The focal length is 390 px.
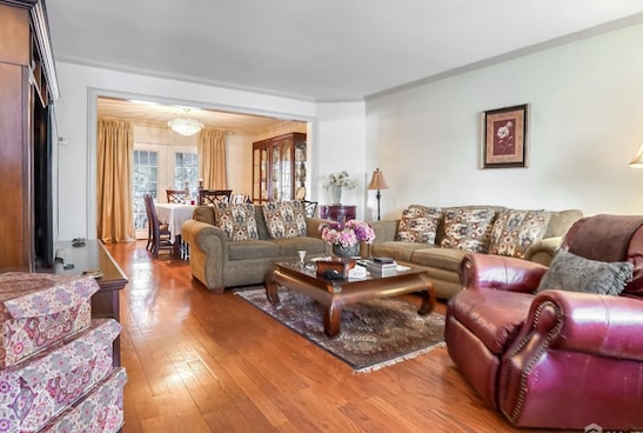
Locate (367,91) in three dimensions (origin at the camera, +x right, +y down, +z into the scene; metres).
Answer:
(0.67, -1.82, 5.57)

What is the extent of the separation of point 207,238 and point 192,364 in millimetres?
1672

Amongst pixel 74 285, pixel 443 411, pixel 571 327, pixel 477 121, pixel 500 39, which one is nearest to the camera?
pixel 74 285

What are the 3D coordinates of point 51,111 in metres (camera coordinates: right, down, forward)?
(-1.66, -0.65, 2.43)

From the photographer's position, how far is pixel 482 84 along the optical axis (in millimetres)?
4281

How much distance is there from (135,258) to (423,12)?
16.7 feet

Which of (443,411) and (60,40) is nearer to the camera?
(443,411)

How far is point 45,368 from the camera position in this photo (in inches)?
45.1

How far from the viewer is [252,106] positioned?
18.1 feet

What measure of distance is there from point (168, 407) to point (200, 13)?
9.40 feet

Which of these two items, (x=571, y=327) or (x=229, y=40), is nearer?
(x=571, y=327)

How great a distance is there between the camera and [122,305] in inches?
139

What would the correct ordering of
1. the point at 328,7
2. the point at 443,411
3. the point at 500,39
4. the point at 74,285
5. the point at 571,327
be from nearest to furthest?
the point at 74,285 → the point at 571,327 → the point at 443,411 → the point at 328,7 → the point at 500,39

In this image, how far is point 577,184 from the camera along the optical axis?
3.52 m

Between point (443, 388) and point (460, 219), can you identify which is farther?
point (460, 219)

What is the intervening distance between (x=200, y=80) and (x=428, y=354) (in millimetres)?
4349

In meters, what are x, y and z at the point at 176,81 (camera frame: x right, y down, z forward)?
(-1.85, -1.73, 5.00)

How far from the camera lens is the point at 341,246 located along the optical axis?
9.75 feet

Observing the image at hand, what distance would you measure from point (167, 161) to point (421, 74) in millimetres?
5636

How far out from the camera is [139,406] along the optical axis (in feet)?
6.23

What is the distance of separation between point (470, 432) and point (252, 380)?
1.12 m

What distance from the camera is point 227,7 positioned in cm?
304

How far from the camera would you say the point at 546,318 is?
158 centimetres
